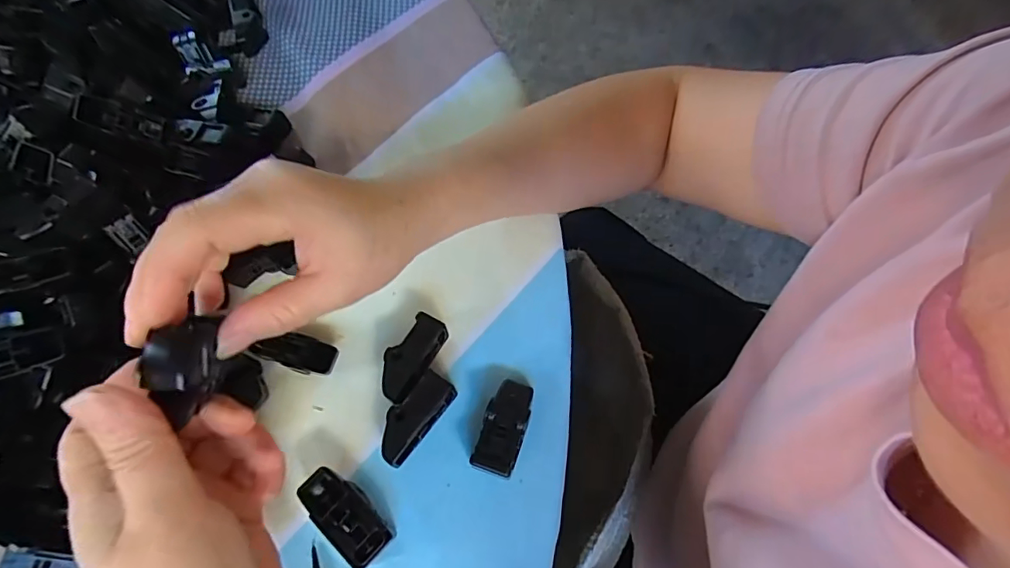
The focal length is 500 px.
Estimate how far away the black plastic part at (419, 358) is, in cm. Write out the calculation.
Endpoints: (441, 321), (383, 393)
Physical span ≈ 5.1 cm
Apparent span = sqrt((441 - 383)^2 + (393 - 321)^2) = 92 px
Distance from the camera = focal length * physical span / apparent span = 500 * 5.1 / 92 = 27.7 cm
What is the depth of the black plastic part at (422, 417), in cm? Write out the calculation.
Endpoints: (446, 379), (382, 457)
Physical span ≈ 5.3 cm
Apparent span = sqrt((446 - 382)^2 + (457 - 379)^2) = 101 px
Distance from the camera = focal length * physical span / apparent span = 500 * 5.3 / 101 = 26.2 cm
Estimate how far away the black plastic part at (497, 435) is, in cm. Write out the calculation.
Endpoints: (518, 382), (489, 472)
Physical span ≈ 4.9 cm
Apparent span = sqrt((518 - 489)^2 + (472 - 382)^2) = 95 px
Distance from the camera = focal length * physical span / apparent span = 500 * 4.9 / 95 = 25.8 cm
